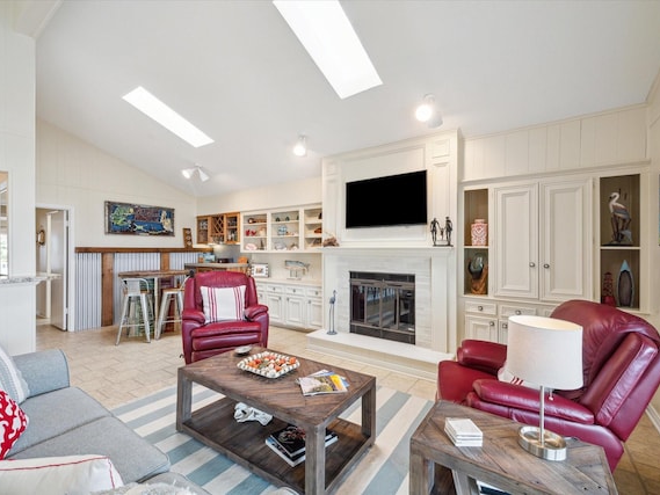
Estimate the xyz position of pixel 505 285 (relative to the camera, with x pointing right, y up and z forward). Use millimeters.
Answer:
(1809, -395, 3298)

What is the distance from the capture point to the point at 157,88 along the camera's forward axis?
3.56 m

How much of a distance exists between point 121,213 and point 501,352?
19.7 feet

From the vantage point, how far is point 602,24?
2.22m

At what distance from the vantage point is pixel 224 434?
202 cm

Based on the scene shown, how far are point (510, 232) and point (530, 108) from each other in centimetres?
118

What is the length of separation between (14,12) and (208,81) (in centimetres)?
166

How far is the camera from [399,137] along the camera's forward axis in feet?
11.9

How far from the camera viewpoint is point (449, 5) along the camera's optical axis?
2.21 meters

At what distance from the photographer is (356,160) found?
404 centimetres

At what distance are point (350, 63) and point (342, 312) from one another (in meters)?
2.90

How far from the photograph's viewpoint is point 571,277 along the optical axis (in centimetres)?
301

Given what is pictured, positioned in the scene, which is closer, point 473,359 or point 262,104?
point 473,359

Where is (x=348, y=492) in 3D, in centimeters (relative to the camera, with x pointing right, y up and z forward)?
(10, -130, 168)

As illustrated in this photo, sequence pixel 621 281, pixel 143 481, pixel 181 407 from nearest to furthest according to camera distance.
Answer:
pixel 143 481 → pixel 181 407 → pixel 621 281

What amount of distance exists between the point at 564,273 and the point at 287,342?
130 inches

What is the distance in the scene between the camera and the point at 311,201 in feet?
16.2

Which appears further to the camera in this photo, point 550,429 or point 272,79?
point 272,79

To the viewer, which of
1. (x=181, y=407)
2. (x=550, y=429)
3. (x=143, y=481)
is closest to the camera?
(x=143, y=481)

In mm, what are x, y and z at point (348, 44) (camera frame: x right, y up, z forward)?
(175, 1935, 3006)

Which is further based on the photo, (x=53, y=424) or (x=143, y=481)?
(x=53, y=424)

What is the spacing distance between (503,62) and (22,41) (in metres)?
4.24

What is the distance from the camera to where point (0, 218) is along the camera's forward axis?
3042 mm
